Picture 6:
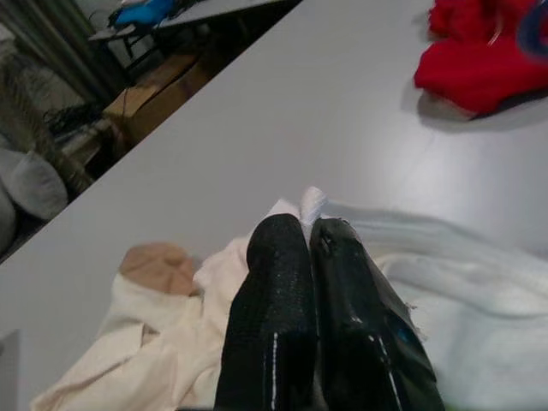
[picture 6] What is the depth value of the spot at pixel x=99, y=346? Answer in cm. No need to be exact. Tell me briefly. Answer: 26 cm or so.
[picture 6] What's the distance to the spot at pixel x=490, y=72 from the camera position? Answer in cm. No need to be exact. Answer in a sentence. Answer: That's 32 cm.
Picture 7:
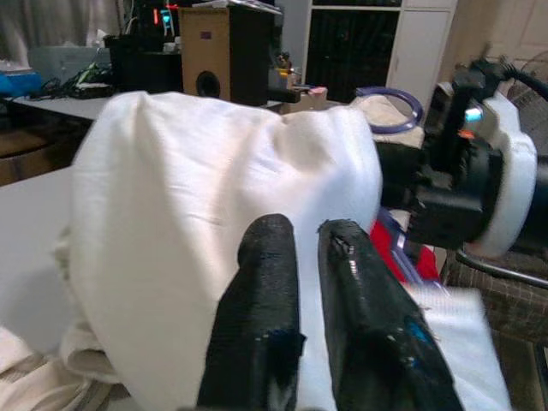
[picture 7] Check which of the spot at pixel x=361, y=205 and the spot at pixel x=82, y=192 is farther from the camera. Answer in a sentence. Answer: The farther one is the spot at pixel x=82, y=192.
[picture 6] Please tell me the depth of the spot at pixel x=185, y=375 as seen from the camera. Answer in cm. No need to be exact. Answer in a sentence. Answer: It's 22 cm away.
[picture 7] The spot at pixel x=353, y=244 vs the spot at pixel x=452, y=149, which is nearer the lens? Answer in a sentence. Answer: The spot at pixel x=353, y=244 is closer.
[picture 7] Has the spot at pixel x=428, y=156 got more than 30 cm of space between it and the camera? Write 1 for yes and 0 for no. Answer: 0
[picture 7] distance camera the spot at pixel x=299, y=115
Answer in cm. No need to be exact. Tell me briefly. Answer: Roughly 21 cm from the viewpoint.
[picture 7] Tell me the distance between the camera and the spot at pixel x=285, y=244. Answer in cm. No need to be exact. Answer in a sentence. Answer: The depth is 8 cm.
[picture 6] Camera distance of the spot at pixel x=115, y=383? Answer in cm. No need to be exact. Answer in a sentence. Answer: The spot at pixel x=115, y=383 sits about 22 cm away.
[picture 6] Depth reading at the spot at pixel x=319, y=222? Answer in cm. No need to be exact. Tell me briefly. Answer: 9 cm from the camera.
